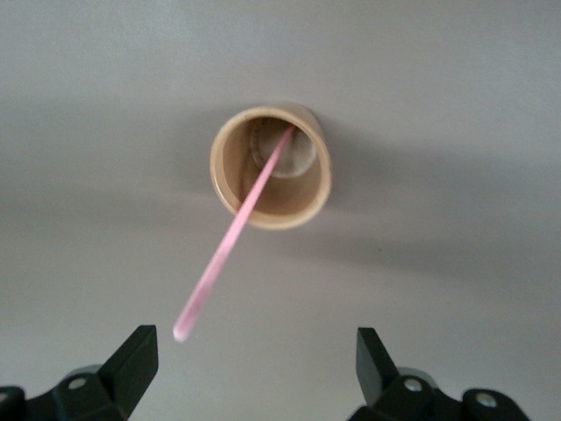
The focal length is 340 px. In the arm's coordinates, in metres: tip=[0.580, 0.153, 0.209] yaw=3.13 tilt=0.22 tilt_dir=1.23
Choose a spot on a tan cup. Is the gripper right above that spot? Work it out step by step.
Tan cup: pixel (291, 199)
Spot straight below the gripper: (285, 202)
Error right in the image ≈ 0.010 m
Error up in the image ≈ 0.028 m
Image right, in the arm's axes = (cos(yaw), sin(yaw)) = (cos(3.13), sin(3.13)) = (-1.000, 0.012)
Image up, in the arm's axes = (-sin(yaw), cos(yaw)) = (-0.012, -1.000)
Move = error right * image right + error up * image up = 0.010 * (-1.000, 0.012) + 0.028 * (-0.012, -1.000) = (-0.010, -0.028) m
Goal = tip + move = (0.580, 0.153) + (-0.010, -0.028) = (0.570, 0.125) m
Distance to move = sqrt((-0.010)^2 + (-0.028)^2) = 0.030 m
Lined up (within 0.02 m)? 0.030 >= 0.02, so no
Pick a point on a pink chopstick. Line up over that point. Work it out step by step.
Pink chopstick: pixel (188, 317)
Spot straight below the gripper: (285, 202)
Error right in the image ≈ -0.041 m
Error up in the image ≈ -0.001 m
Image right, in the arm's axes = (cos(yaw), sin(yaw)) = (cos(3.13), sin(3.13)) = (-1.000, 0.012)
Image up, in the arm's axes = (-sin(yaw), cos(yaw)) = (-0.012, -1.000)
Move = error right * image right + error up * image up = -0.041 * (-1.000, 0.012) + (-0.001) * (-0.012, -1.000) = (0.041, 0.001) m
Goal = tip + move = (0.580, 0.153) + (0.041, 0.001) = (0.621, 0.154) m
Distance to move = sqrt(0.041^2 + 0.001^2) = 0.041 m
Lined up to begin with (within 0.02 m)? 0.041 >= 0.02, so no
